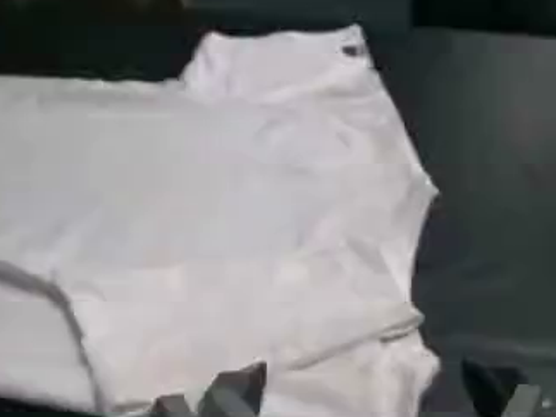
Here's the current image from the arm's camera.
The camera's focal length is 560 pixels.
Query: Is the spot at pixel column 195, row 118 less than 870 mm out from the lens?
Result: Yes
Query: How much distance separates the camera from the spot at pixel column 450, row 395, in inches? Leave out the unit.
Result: 11.6
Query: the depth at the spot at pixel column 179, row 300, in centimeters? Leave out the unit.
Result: 35.0
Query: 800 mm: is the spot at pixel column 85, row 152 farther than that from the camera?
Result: No
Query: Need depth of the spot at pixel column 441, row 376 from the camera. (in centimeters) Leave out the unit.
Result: 30.5
